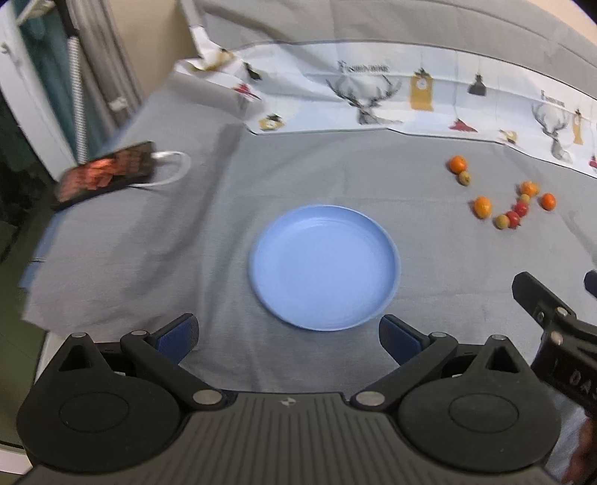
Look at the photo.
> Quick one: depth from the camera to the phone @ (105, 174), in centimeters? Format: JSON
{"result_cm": 28.3}
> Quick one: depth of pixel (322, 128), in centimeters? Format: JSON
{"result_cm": 58.0}
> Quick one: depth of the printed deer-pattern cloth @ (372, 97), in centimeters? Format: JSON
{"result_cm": 59.9}
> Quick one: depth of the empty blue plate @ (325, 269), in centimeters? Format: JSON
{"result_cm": 37.0}
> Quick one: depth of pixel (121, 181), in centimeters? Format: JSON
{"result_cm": 27.7}
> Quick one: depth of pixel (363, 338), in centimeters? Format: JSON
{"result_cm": 31.6}
